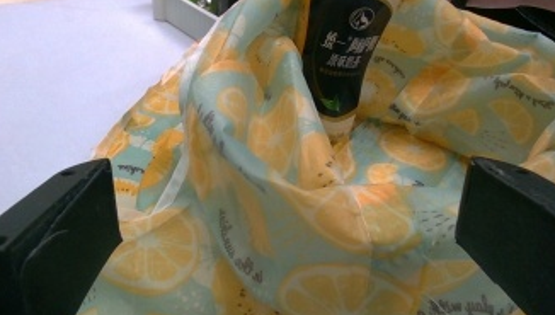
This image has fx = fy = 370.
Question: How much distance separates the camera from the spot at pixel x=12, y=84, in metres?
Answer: 0.266 m, roughly.

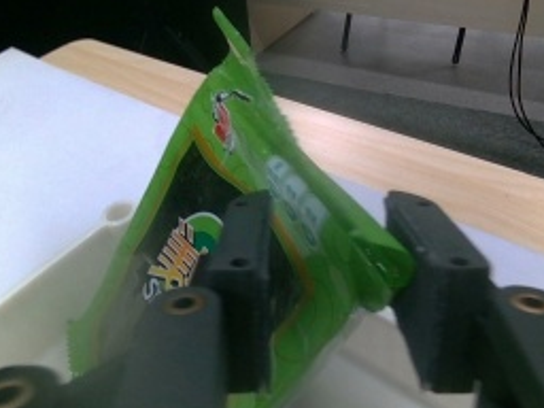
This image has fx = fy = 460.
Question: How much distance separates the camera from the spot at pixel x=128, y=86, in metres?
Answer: 0.421 m, roughly.

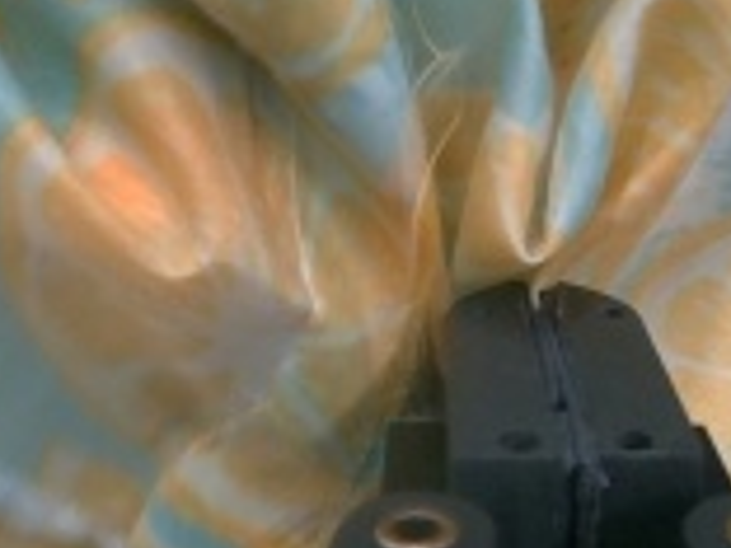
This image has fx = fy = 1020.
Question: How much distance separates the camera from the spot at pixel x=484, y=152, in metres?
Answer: 0.116 m, roughly.

